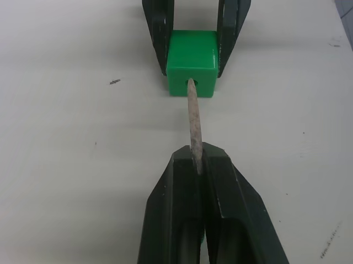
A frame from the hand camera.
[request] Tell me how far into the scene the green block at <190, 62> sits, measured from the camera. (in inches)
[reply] 4.8 inches
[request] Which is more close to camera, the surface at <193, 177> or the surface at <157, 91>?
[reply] The surface at <193, 177>
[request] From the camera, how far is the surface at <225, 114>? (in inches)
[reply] 5.3 inches
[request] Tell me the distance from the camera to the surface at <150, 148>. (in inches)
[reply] 5.0 inches
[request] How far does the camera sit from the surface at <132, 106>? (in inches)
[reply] 5.5 inches
